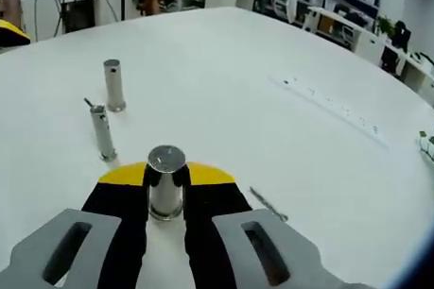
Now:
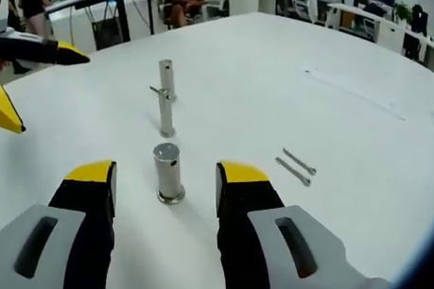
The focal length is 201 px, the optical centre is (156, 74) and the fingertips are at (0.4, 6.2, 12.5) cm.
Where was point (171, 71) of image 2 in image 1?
[118, 75]
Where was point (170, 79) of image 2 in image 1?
[117, 84]
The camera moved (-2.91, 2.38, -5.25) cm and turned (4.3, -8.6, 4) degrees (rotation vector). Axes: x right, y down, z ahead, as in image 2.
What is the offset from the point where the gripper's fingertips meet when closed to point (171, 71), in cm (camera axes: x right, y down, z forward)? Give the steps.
Match in image 1: (118, 75)
Lens distortion: small
Corrected for the turn = (118, 75) rotated by (-4.3, 8.6, -4) degrees = (149, 92)
Parallax in x = 149 - 171 = -22 px
Pixels from centre = 149 - 156 = -7 px
Depth = (focal length * move right - pixels from centre * move ahead) / parallax = (201 * (-2.91) - (-7) * (-5.25)) / (-22) = (-584.91 - 36.75) / (-22) = -621.66 / (-22) = 28.3 cm
Right of the camera = (x - centre x) * depth / focal length = (171 - 156) * 28.3 / 201 = 2.1 cm
Down from the camera = (y - centre y) * depth / focal length = (71 - 74) * 28.3 / 201 = -0.4 cm
From the fingertips = (right, down, depth) - fingertips = (2.1, -0.4, 28.3) - (0.4, 6.2, 12.5) = (1.7, -6.6, 15.8) cm
Between the fingers? no
